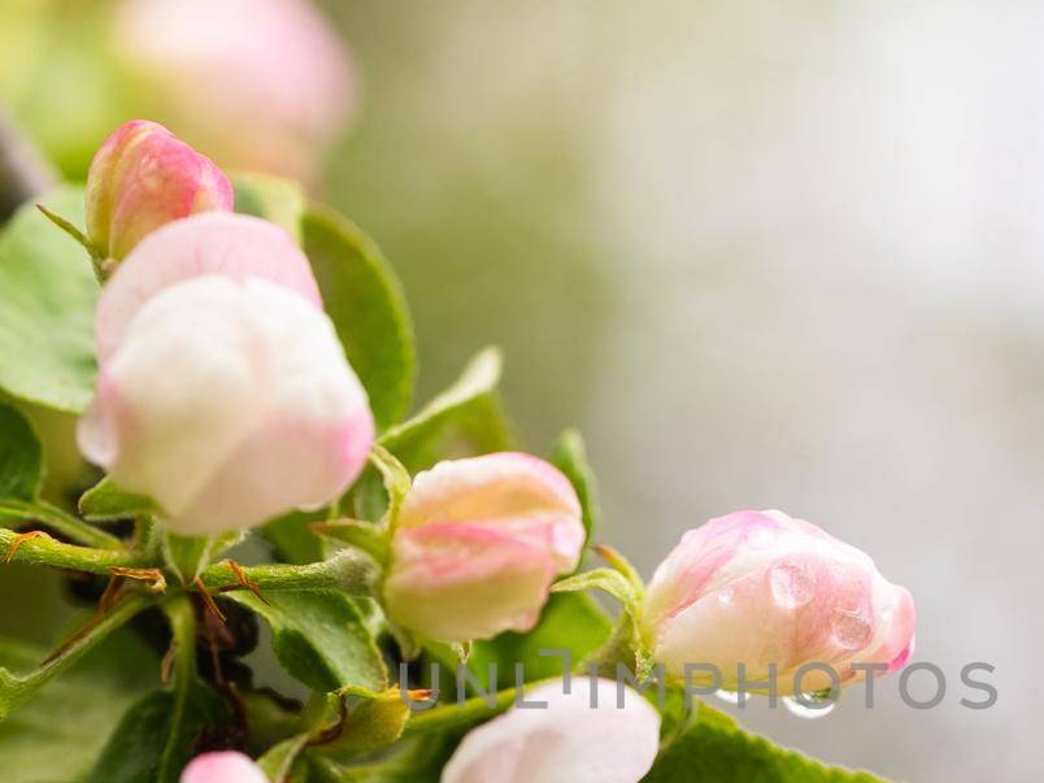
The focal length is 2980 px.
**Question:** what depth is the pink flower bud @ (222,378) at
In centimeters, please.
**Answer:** 19.7 centimeters

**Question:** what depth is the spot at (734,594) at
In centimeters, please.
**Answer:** 22.1 centimeters

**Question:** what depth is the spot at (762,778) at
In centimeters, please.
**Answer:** 24.2 centimeters

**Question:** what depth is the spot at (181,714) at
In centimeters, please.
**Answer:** 24.0 centimeters

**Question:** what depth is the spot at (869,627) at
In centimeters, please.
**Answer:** 22.2 centimeters

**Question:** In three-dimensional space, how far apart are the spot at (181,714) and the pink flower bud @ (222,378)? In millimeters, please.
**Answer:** 49 millimeters

